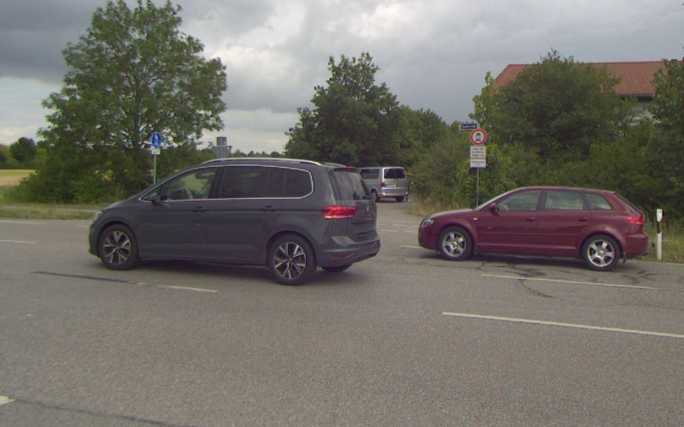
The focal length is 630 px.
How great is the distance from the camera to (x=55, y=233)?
557 inches

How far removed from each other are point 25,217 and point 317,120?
25.6 metres

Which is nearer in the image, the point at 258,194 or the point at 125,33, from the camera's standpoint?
the point at 258,194

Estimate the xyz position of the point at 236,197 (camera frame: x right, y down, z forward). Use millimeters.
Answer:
(-1438, -230, 8820)

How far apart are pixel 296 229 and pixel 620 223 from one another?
566 cm

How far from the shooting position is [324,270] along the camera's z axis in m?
9.68

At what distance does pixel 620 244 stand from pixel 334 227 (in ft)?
17.4

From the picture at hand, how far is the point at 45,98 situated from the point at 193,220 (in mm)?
20026

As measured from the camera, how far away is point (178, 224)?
30.0 feet

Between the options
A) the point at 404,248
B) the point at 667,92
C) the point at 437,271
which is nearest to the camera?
the point at 437,271

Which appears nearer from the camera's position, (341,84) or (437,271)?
(437,271)

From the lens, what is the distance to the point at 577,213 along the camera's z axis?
10.8 meters

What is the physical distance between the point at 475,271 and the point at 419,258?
144cm

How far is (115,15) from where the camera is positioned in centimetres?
2802

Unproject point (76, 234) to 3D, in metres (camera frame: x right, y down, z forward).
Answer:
(-5.59, 0.40, 13.94)

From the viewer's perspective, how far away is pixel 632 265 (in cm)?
1091

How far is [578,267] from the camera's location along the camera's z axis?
1035 centimetres

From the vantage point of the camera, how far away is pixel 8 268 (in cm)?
900

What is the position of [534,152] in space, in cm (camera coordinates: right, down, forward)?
(871, -263, 2782)

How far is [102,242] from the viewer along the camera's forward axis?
968 cm

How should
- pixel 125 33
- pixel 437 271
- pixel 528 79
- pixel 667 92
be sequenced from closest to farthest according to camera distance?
pixel 437 271 → pixel 667 92 → pixel 125 33 → pixel 528 79

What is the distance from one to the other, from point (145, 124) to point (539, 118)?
1781 cm

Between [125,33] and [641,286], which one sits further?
[125,33]
